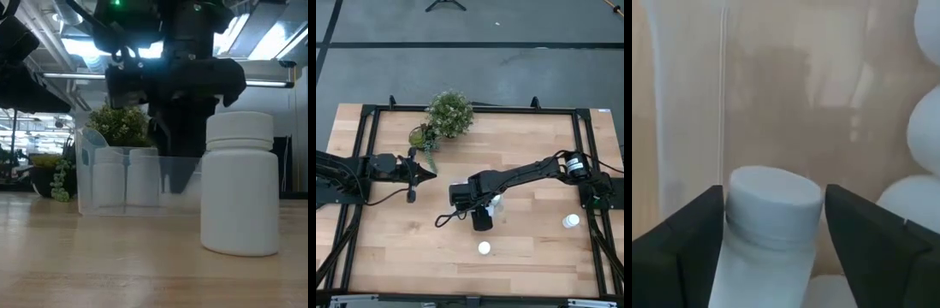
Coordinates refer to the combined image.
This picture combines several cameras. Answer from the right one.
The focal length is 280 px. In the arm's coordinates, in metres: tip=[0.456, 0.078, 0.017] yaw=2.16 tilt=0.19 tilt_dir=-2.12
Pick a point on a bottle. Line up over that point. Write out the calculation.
Bottle: at (770, 227)
Where the gripper would land: (771, 201)
Offset right in the image ≈ 0.000 m
Offset up in the image ≈ -0.004 m
Image right, in the arm's axes = (cos(yaw), sin(yaw)) = (cos(2.16), sin(2.16)) = (-0.556, 0.831)
Image up, in the arm's axes = (-sin(yaw), cos(yaw)) = (-0.831, -0.556)
Move = offset right × image right + offset up × image up = 0.000 × (-0.556, 0.831) + (-0.004) × (-0.831, -0.556) = (0.003, 0.002) m
Target = tip + move = (0.456, 0.078) + (0.003, 0.002) = (0.459, 0.080) m
Length of the move = √(0.003² + 0.002²) = 0.004 m
Lined up already (within 0.02 m)? 0.004 < 0.02, so yes
